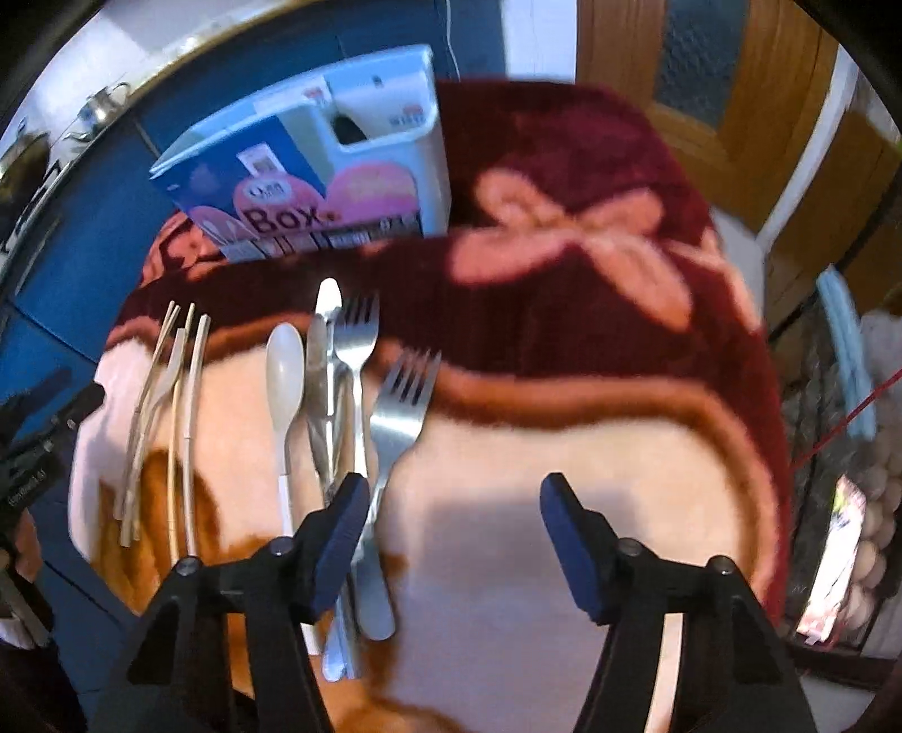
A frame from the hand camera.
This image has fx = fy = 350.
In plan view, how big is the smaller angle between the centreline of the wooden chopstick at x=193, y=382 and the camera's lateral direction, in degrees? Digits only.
82

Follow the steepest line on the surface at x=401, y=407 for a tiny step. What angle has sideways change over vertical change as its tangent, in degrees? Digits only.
88

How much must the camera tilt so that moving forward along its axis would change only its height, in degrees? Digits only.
26

